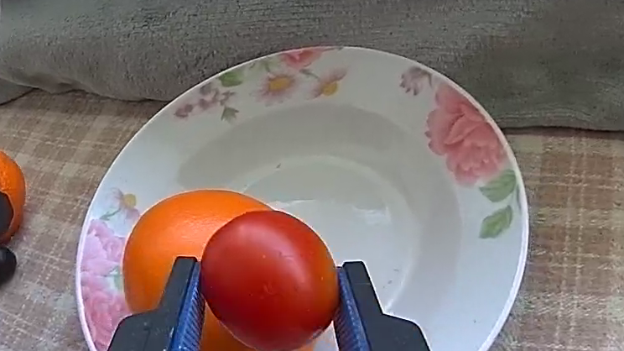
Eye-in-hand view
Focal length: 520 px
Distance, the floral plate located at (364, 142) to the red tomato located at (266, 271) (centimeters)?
12.8 cm or so.
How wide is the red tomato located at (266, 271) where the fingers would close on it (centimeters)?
About 3.3 cm across.
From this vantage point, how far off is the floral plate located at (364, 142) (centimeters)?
Somewhere near 22.6 cm.
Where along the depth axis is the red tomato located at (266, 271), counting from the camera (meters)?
Maybe 0.108 m.
